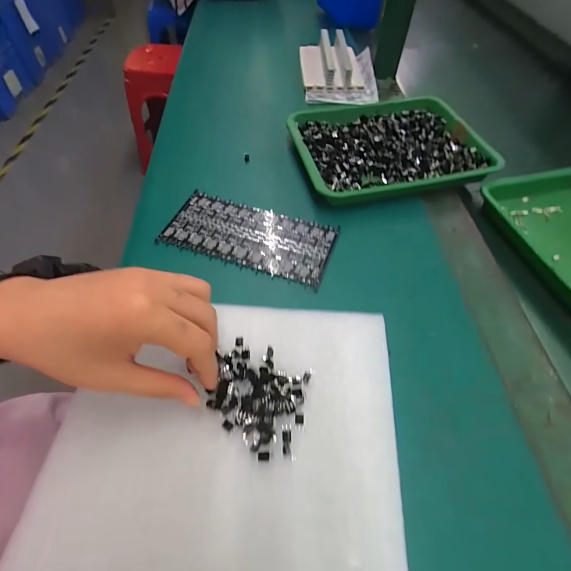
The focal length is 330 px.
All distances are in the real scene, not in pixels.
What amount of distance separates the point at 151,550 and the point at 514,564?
208 mm

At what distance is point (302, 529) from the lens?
19.0cm

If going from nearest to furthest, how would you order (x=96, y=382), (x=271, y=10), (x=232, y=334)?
1. (x=96, y=382)
2. (x=232, y=334)
3. (x=271, y=10)

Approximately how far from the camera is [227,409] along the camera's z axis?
0.224 meters

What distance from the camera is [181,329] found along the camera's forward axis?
18.3 cm

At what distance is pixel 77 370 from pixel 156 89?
142.4cm

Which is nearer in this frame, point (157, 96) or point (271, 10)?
point (271, 10)

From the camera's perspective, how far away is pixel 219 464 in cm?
21.0

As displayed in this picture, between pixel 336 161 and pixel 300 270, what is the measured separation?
0.159 metres

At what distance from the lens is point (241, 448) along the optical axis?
0.700 feet

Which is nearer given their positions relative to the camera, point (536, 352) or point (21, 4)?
point (536, 352)

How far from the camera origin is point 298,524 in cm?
19.2

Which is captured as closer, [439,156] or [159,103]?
[439,156]

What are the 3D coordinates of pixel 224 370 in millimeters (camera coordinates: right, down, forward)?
(-43, 60, 234)

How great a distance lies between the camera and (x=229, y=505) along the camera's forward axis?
7.81 inches

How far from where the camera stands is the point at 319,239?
0.327m

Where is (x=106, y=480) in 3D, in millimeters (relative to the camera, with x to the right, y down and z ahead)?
(-108, 118, 203)

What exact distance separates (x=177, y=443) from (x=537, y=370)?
10.54 inches

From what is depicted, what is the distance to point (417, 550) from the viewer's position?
208 mm

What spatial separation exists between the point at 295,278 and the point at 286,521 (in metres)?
0.179

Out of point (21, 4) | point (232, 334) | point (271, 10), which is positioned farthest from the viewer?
point (21, 4)

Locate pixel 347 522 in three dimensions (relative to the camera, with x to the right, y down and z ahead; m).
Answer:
(0.035, 0.135, 0.191)

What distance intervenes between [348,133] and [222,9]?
60.3 centimetres
